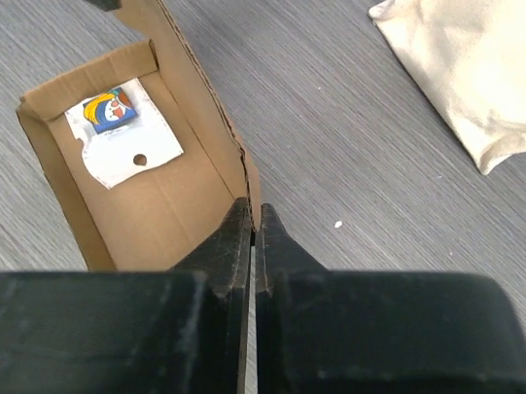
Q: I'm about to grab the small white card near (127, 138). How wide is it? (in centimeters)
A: About 5.0 centimeters across.
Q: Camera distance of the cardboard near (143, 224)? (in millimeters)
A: 221 millimeters.
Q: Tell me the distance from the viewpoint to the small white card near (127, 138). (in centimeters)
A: Maybe 21.9 centimeters.
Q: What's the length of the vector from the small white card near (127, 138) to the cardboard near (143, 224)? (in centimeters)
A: ~5.0 centimeters
